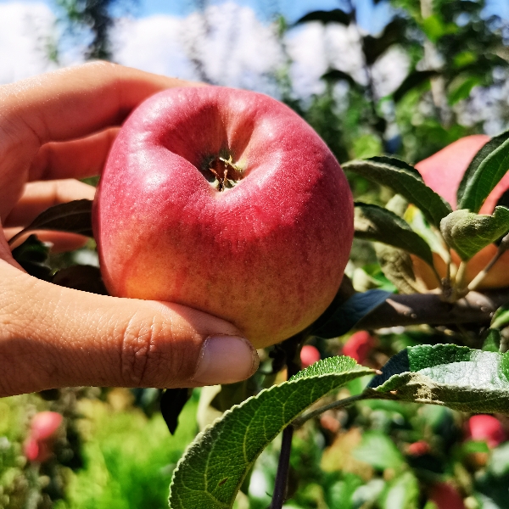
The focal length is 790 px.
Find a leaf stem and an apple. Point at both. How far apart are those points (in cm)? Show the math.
Leaf stem: pixel (327, 407), depth ≈ 23.2 cm
Apple: pixel (225, 211), depth ≈ 23.1 cm
Gap in the image plane ≈ 6.5 cm
Depth gap = 23.2 - 23.1 = 0.1 cm
Distance = √(gap in the image plane² + depth gap²) = √(6.5² + 0.1²) = 6.5 cm
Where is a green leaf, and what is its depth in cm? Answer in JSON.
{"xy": [403, 184], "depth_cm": 25.9}
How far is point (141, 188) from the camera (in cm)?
23.5
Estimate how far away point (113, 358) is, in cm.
23.9
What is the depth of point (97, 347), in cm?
23.7
